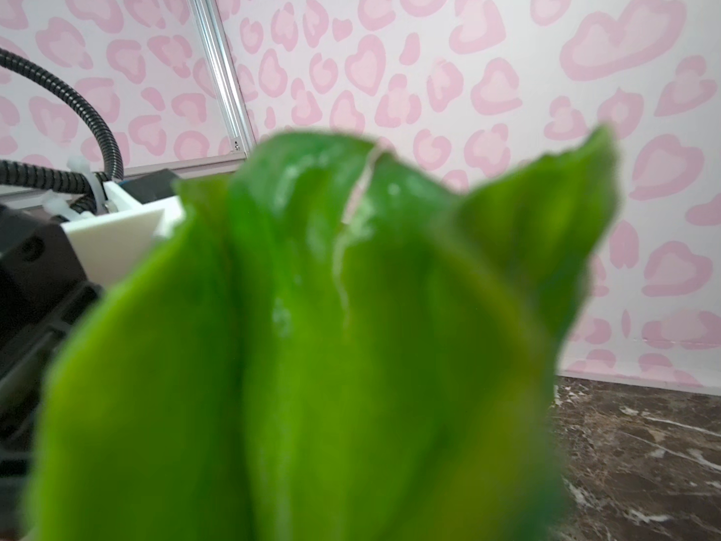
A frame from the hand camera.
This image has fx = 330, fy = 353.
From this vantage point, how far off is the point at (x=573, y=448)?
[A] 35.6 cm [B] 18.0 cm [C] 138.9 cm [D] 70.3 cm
A
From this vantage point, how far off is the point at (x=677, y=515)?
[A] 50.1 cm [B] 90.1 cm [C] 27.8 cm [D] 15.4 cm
C
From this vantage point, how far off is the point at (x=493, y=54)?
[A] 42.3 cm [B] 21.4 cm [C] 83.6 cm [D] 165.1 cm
A
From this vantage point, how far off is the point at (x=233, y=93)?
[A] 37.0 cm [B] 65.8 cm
B
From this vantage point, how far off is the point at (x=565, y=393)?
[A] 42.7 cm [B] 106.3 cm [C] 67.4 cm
A
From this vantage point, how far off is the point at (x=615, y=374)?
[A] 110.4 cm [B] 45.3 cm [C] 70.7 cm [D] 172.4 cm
B
